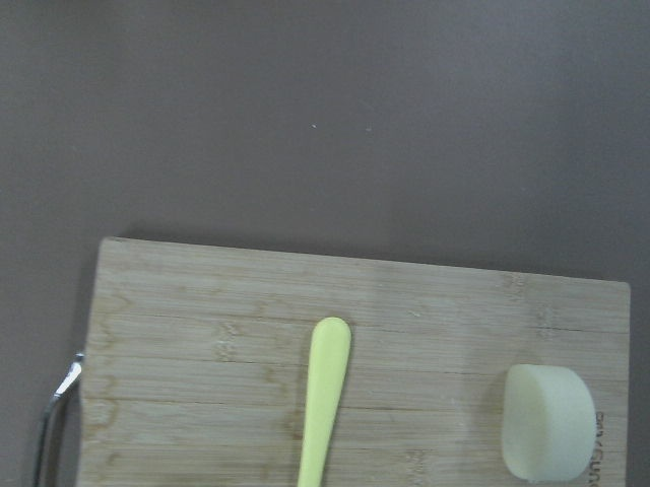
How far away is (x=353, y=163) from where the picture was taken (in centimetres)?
30.0

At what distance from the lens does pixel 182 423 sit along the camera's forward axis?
0.253 meters

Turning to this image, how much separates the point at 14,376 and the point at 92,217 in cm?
9.5

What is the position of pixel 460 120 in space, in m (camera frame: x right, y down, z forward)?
(0.091, -0.085, 0.318)

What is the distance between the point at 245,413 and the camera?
0.851ft

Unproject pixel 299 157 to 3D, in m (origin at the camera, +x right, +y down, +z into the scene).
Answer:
(-0.016, -0.055, 0.294)

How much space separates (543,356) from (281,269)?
0.174 metres

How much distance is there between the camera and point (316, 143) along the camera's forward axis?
297 mm

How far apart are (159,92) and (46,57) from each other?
6.6 centimetres

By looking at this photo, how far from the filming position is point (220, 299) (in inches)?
10.35

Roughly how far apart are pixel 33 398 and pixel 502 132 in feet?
1.077

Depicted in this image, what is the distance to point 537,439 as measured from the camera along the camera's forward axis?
0.842 feet

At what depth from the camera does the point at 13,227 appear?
10.23 inches

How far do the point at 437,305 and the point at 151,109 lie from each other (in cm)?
20.7

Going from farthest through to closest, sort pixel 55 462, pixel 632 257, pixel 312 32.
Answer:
1. pixel 632 257
2. pixel 312 32
3. pixel 55 462

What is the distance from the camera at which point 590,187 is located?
0.332 meters

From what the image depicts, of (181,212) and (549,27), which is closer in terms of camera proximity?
(181,212)

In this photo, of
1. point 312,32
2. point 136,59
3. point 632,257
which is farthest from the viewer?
point 632,257

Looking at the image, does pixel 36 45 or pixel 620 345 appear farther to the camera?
pixel 620 345

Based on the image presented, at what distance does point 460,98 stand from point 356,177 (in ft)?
0.303

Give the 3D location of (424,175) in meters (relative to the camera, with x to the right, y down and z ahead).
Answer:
(0.064, -0.047, 0.309)

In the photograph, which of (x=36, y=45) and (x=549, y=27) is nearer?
(x=36, y=45)

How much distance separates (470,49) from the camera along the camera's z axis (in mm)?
325
